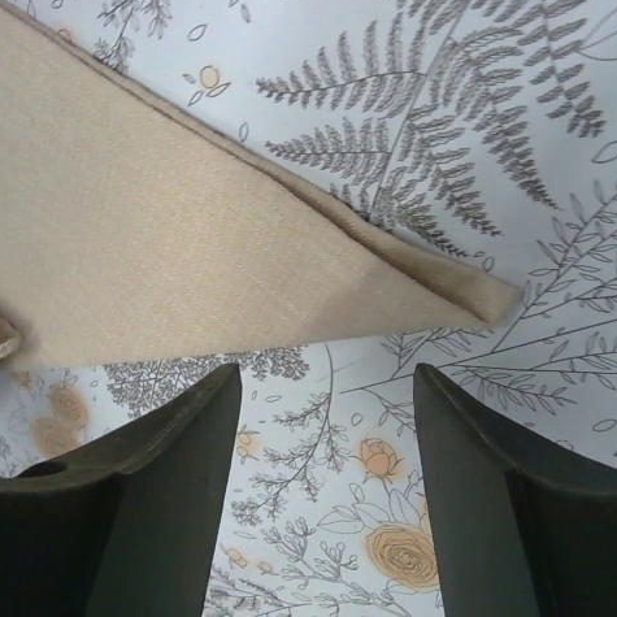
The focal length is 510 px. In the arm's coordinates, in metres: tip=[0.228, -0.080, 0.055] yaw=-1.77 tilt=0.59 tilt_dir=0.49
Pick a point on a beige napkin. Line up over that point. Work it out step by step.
Beige napkin: pixel (126, 234)
Where the gripper would land: (369, 323)
Gap right in the image ≈ -0.112 m
Gap up in the image ≈ 0.019 m
Image right, in the arm's axes = (cos(yaw), sin(yaw)) = (cos(-1.77), sin(-1.77)) = (-0.198, -0.980)
Image up, in the arm's axes = (-sin(yaw), cos(yaw)) = (0.980, -0.198)
Move = gap right × image right + gap up × image up = -0.112 × (-0.198, -0.980) + 0.019 × (0.980, -0.198) = (0.041, 0.106) m
Goal = tip + move = (0.228, -0.080) + (0.041, 0.106) = (0.269, 0.026) m
Distance to move = √(0.041² + 0.106²) = 0.114 m
Lined up already (within 0.02 m)? 0.114 ≥ 0.02, so no
